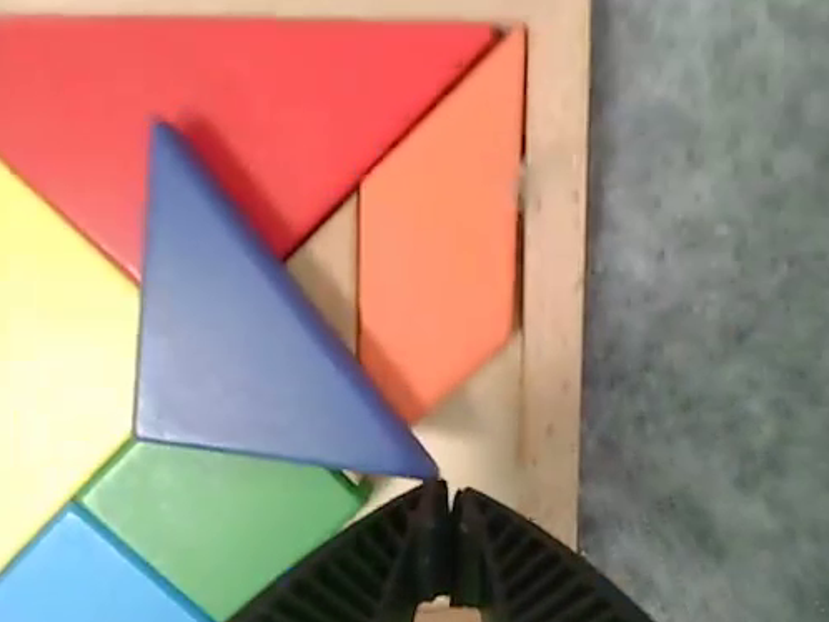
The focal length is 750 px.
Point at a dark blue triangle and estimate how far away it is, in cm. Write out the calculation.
Location: (247, 371)
Edge pixels: (135, 424), (302, 295)
Size in pixels = sqrt((302 - 135)**2 + (424 - 295)**2) = 211 px
True size ~ 3.4 cm
Depth = focal length * true size / size in pixels = 750 * 3.4 / 211 = 12.1 cm
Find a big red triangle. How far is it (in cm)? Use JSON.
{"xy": [292, 105], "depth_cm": 11.9}
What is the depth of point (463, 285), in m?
0.125
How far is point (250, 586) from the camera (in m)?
0.133
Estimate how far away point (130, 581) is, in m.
0.133
